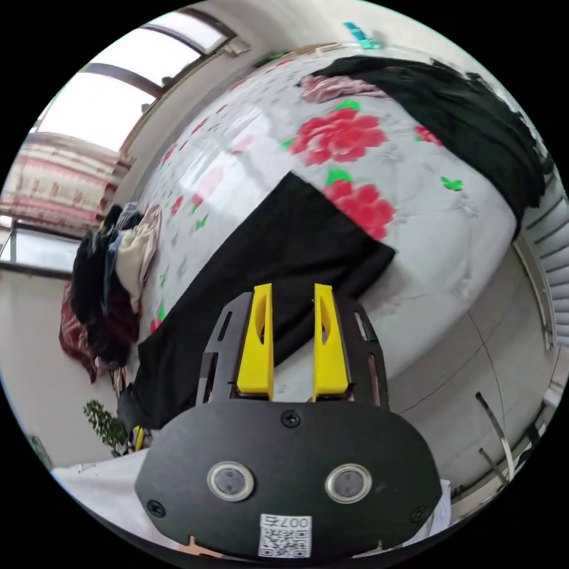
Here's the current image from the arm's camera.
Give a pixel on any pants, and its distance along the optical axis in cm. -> (279, 261), 29.1cm
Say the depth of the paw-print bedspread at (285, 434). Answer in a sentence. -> I can't spot any paw-print bedspread.
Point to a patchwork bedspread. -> I can't answer that: there isn't a patchwork bedspread in the photo.
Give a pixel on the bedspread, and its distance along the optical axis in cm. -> (414, 236), 19.6cm
